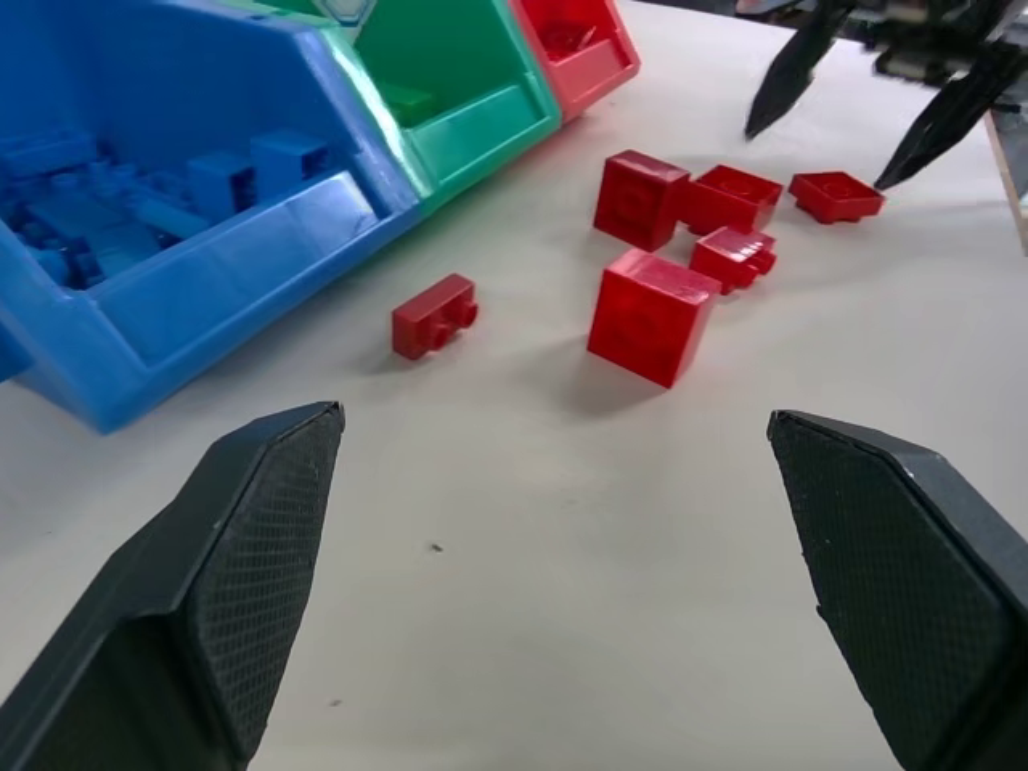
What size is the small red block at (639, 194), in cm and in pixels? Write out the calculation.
True span ≈ 3.6 cm
Endpoints: (627, 242), (650, 158)
Apparent span = √((650 - 627)² + (242 - 158)²) = 87 px
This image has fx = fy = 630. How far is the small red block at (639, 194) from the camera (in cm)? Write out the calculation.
Depth = focal length · true span / apparent span = 630 · 3.6 / 87 = 26.1 cm
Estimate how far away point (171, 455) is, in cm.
17.2
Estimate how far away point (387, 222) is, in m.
0.208
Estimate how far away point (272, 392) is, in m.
0.194
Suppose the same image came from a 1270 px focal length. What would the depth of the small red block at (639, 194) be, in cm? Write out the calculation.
Depth = focal length · true span / apparent span = 1270 · 3.6 / 87 = 52.6 cm
